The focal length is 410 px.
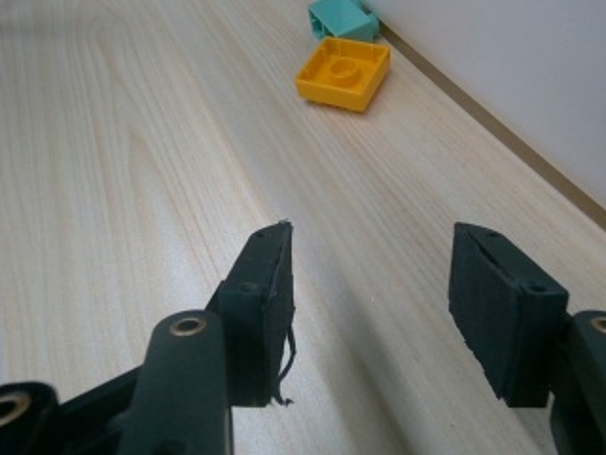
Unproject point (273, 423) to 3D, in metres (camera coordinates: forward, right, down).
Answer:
(0.119, -0.008, 0.056)

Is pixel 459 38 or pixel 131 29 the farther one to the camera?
pixel 131 29

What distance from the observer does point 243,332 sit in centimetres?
6.8

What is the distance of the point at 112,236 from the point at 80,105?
0.09 m

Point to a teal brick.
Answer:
(343, 18)

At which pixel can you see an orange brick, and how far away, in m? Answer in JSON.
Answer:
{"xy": [347, 72], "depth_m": 0.182}

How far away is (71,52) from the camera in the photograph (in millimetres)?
248

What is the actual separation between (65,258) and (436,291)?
14.0 centimetres

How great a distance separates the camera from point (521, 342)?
5.9cm

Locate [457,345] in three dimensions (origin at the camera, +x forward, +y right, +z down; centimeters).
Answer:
(11.9, 4.6, 3.5)

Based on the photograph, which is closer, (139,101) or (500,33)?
(500,33)

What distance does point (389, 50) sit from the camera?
17.6cm

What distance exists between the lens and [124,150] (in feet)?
0.64

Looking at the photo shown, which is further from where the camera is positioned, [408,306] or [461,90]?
[461,90]

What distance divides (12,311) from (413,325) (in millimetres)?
144

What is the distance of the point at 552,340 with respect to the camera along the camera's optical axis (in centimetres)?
5.8

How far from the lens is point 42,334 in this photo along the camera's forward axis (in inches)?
5.94

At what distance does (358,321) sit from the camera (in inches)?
5.09

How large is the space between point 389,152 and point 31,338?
14.7 centimetres
